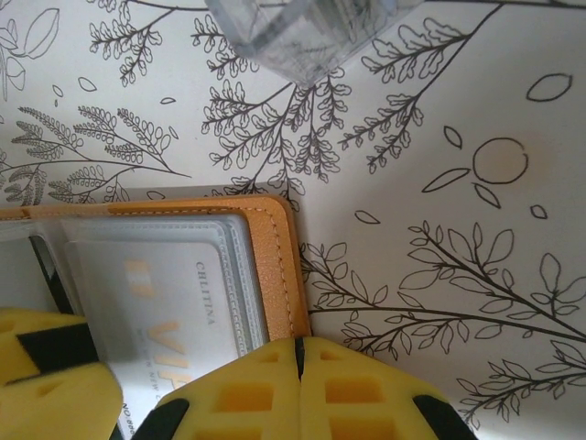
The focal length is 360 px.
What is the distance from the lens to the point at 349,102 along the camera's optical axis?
7.4 cm

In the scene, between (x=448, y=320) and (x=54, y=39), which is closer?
(x=448, y=320)

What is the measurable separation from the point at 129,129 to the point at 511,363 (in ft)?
0.365

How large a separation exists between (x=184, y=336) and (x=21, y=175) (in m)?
0.087

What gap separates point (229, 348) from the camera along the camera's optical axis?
0.097 meters

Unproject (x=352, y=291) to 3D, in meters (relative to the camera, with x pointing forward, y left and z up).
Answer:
(0.086, -0.014, -0.017)

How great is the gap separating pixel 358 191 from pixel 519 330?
0.145ft

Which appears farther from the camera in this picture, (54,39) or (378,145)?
(54,39)

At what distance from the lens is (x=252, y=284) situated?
3.53 inches

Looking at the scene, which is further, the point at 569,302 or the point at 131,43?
the point at 131,43

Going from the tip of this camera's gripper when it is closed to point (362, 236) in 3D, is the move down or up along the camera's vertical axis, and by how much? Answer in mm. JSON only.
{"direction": "up", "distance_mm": 32}

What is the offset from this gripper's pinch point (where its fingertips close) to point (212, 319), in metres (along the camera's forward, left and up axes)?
(0.002, 0.023, 0.009)

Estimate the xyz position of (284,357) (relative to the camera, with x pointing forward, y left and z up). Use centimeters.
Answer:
(7.9, 0.3, -3.1)

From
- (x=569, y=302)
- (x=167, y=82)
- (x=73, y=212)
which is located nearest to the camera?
(x=569, y=302)

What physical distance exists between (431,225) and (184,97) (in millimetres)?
66

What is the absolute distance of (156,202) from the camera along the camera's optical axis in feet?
0.326

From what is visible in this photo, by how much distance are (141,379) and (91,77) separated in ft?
0.303

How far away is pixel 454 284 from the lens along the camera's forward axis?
0.249ft

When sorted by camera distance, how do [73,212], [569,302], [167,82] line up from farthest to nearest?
[73,212]
[167,82]
[569,302]

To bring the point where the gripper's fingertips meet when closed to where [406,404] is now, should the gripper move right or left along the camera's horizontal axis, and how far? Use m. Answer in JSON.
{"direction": "right", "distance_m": 0.018}

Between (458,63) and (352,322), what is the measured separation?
0.200 ft

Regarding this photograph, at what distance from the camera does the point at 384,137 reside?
73mm

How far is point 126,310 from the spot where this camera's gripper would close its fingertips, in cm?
5.4

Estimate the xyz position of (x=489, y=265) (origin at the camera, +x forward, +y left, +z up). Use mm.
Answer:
(72, -39, -9)

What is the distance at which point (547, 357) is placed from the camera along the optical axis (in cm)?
7.3

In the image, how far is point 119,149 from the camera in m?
0.104

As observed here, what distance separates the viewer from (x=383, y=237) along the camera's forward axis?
0.079 metres
